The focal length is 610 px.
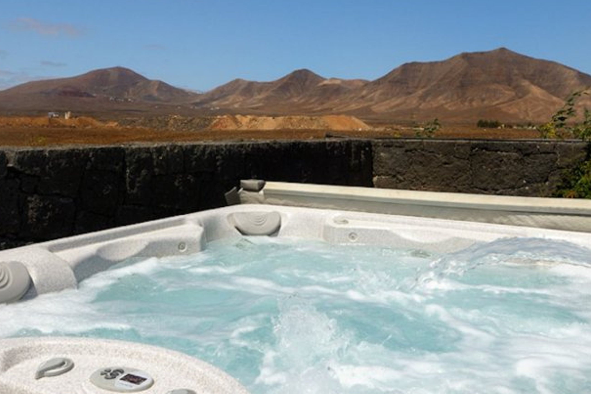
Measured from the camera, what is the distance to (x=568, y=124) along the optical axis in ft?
21.5

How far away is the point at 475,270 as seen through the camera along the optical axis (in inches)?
119

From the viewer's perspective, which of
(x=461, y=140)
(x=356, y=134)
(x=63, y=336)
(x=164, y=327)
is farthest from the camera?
(x=356, y=134)

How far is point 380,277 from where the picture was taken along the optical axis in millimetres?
3024

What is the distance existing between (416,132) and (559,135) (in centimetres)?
183

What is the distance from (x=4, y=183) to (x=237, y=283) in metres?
1.25

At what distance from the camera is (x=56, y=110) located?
162 feet

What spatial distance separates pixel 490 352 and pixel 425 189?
3820 millimetres

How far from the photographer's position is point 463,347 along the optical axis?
7.24 ft

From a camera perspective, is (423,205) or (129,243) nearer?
(129,243)

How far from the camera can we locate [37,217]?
10.5ft

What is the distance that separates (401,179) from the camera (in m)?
6.05

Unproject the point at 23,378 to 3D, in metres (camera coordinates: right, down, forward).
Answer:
(-0.59, 0.40, 1.35)

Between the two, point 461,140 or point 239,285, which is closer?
point 239,285

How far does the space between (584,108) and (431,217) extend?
138 inches

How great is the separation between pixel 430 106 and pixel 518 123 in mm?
28973

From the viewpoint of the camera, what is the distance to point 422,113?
2737 inches

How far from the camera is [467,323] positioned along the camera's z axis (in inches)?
96.1

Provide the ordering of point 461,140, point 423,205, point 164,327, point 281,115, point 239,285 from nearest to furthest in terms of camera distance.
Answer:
point 164,327 → point 239,285 → point 423,205 → point 461,140 → point 281,115

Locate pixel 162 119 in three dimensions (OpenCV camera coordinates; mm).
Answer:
(-5948, -3463, 27159)

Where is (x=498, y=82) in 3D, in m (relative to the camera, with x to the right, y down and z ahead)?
(26.61, -14.92, 79.05)

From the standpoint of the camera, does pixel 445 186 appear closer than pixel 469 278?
No

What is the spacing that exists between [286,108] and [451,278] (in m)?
77.1
